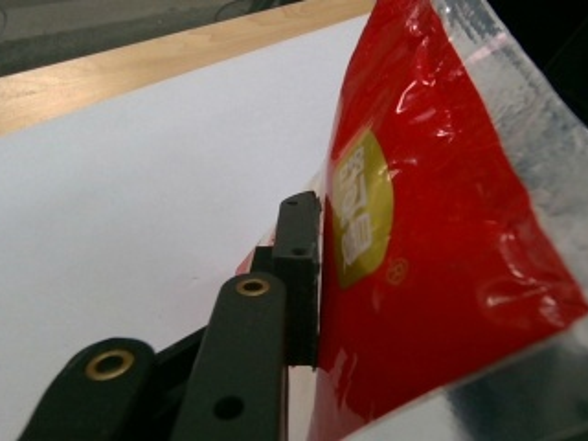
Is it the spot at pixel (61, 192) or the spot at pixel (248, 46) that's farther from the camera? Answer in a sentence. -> In terms of distance to the camera, between the spot at pixel (61, 192) and the spot at pixel (248, 46) the larger belongs to the spot at pixel (248, 46).
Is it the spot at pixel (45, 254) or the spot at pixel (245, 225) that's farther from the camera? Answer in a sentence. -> In terms of distance to the camera, between the spot at pixel (45, 254) and the spot at pixel (245, 225) the larger belongs to the spot at pixel (245, 225).
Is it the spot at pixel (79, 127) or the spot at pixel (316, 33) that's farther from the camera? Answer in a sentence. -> In terms of distance to the camera, between the spot at pixel (79, 127) and the spot at pixel (316, 33) the larger belongs to the spot at pixel (316, 33).
